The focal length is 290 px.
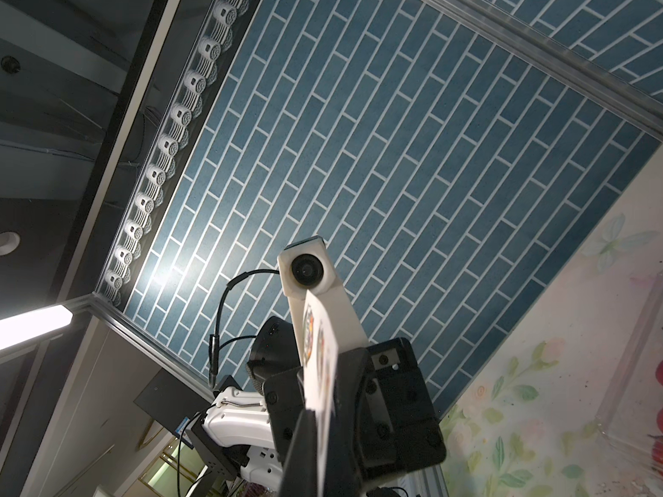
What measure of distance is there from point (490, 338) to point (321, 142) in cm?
56.4

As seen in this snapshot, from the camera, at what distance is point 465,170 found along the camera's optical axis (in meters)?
0.643

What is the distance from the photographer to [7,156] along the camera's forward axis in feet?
5.066

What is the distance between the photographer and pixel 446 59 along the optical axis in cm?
62.6

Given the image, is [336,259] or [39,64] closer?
[336,259]

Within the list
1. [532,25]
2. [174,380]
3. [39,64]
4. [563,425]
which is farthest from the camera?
[39,64]

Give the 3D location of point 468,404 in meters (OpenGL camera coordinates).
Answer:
(0.277, -0.296, -0.604)

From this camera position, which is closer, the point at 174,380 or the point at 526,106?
the point at 526,106

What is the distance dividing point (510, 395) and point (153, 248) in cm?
87.1

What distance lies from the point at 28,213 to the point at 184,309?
6.054 ft

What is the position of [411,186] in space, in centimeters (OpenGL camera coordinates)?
(17.5, 12.8, -66.1)

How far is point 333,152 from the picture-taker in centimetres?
67.6

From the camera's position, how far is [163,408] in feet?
2.719

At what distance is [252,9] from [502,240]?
2.433ft

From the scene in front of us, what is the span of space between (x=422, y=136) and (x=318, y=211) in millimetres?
275

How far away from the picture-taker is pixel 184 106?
692mm

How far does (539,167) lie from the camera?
0.624m

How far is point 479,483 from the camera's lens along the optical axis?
0.476m

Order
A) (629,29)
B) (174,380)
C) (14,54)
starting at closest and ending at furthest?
1. (629,29)
2. (174,380)
3. (14,54)

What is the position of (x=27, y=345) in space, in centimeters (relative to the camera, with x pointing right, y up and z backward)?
(-67.4, -20.0, -58.3)

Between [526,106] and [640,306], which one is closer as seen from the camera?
[640,306]

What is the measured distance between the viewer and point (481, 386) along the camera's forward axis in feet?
1.976

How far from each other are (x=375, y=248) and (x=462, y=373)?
33.6 cm
